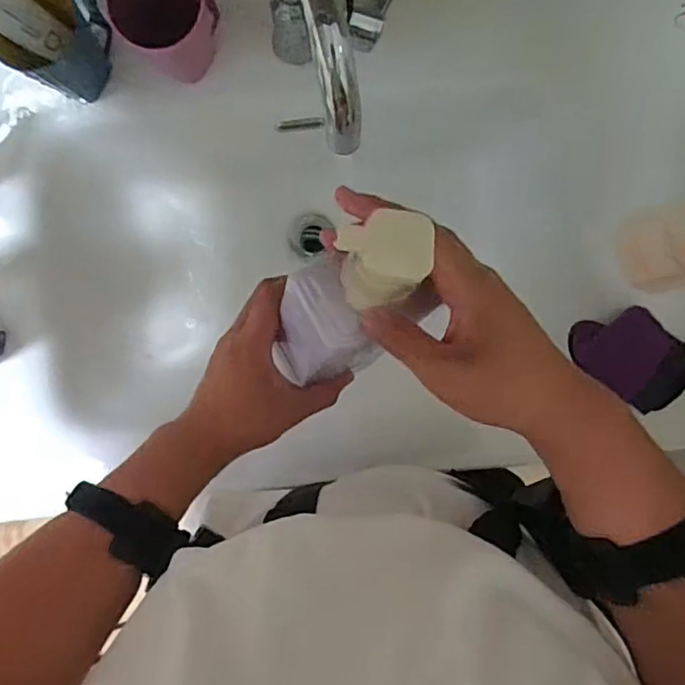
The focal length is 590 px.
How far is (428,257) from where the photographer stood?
28.2 centimetres

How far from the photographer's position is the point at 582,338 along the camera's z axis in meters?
0.593

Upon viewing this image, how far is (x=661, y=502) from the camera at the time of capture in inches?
11.25

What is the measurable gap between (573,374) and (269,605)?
7.51 inches

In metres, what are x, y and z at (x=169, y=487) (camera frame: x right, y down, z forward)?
(-0.120, 0.101, 0.410)

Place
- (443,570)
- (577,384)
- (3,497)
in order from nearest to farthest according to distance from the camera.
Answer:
(443,570)
(577,384)
(3,497)

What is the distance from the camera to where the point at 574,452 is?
0.989 feet

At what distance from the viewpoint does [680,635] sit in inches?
12.12

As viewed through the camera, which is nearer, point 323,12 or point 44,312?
point 323,12

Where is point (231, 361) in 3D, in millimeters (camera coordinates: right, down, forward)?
(-78, 13, 413)

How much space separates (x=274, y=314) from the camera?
411mm

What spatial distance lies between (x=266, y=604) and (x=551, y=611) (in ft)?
0.472

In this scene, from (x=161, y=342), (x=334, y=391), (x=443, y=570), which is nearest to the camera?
(x=443, y=570)

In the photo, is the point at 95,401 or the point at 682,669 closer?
the point at 682,669

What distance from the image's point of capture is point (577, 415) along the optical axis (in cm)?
30.3

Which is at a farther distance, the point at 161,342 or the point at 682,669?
the point at 161,342

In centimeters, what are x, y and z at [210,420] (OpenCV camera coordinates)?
(-9.2, 5.5, 41.4)

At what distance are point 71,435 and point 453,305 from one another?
46.1 cm

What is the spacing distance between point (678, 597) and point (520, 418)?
0.129 m

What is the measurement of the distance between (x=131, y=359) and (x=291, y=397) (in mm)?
309

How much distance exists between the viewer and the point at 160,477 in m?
0.409

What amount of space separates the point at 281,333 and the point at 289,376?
3.4cm

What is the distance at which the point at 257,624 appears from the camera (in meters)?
0.262
